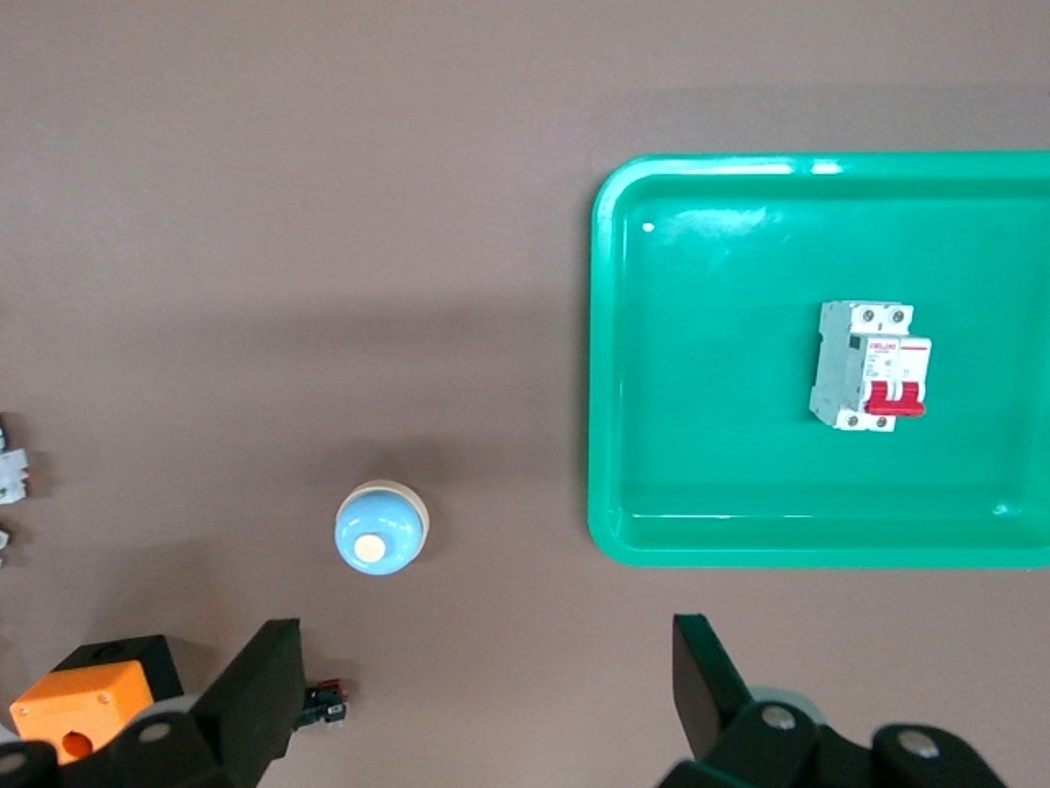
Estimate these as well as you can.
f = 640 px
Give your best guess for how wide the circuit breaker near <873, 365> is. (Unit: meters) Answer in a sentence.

The span of the circuit breaker near <873, 365> from edge to edge is 0.063 m.

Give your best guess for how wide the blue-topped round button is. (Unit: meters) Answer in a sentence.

The blue-topped round button is approximately 0.061 m in width.

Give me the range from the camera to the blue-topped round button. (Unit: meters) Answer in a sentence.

From the lens, the blue-topped round button is about 0.422 m away.

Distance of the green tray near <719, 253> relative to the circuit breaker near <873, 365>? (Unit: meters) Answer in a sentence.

The actual distance between the circuit breaker near <873, 365> and the green tray near <719, 253> is close to 0.115 m.

